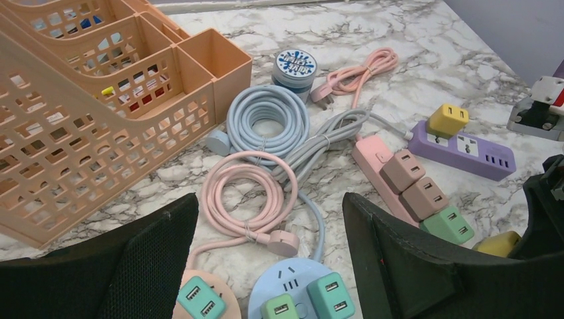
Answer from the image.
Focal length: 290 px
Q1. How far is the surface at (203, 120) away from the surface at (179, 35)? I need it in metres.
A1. 0.177 m.

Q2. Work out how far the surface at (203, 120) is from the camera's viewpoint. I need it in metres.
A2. 0.391 m.

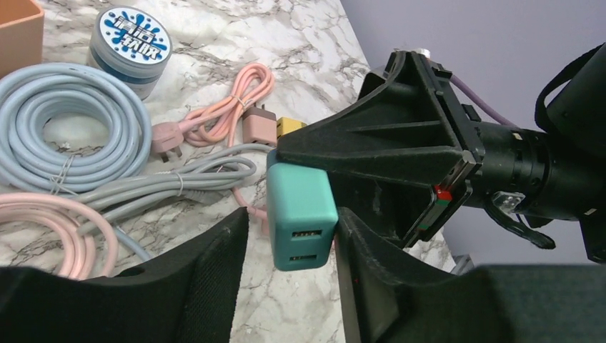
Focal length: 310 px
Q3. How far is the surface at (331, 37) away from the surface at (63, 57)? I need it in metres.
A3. 0.471 m.

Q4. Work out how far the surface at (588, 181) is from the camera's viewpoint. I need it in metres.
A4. 0.184 m.

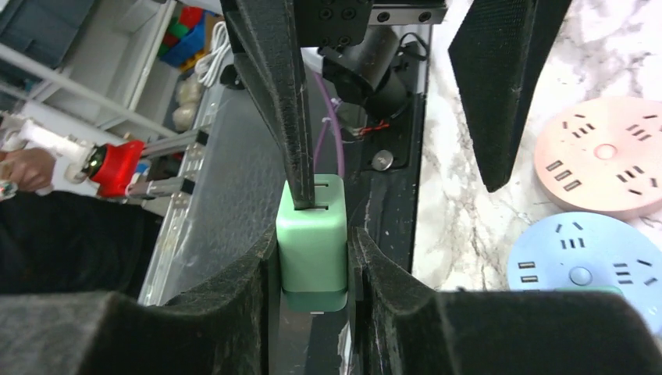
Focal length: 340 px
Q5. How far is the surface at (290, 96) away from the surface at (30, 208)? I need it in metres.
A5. 1.039 m.

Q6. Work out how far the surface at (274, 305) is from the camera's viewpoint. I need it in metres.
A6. 0.104 m.

